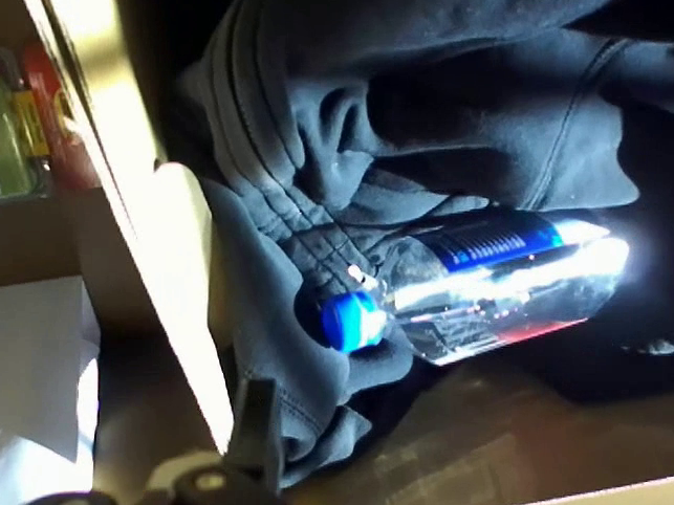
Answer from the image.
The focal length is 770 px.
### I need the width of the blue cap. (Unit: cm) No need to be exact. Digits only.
3

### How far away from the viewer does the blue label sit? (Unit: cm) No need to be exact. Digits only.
42

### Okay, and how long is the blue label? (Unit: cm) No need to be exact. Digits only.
7

